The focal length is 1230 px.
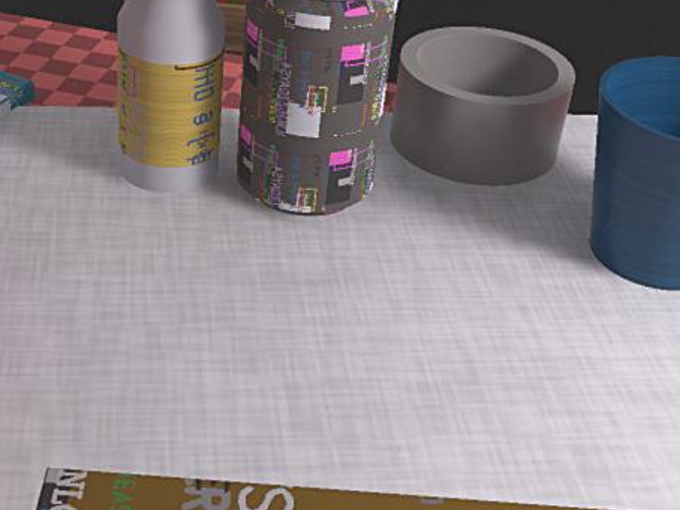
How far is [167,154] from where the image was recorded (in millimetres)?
601

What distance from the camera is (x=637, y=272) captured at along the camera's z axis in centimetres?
58.4

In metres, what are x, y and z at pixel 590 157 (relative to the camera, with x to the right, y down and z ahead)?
(0.138, -0.054, 0.686)

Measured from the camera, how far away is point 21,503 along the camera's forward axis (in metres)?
0.43

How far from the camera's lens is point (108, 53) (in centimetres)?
74.2

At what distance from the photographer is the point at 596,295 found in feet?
1.90

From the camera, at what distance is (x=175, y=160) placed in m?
0.60

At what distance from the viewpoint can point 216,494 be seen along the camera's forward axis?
0.33m

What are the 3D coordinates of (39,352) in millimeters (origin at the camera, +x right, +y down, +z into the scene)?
(-125, 40, 504)

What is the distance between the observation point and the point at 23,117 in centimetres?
66.3

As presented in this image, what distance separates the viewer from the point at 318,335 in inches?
20.93
